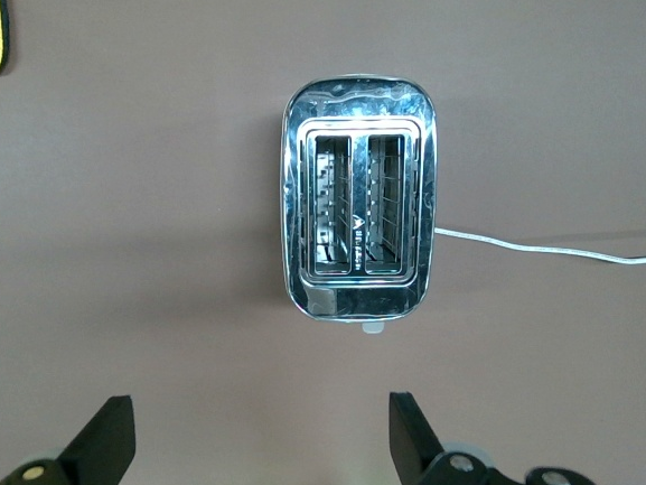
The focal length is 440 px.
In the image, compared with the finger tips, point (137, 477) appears lower.
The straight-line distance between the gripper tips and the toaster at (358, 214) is 298 mm.
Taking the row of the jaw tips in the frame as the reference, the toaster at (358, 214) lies above it.
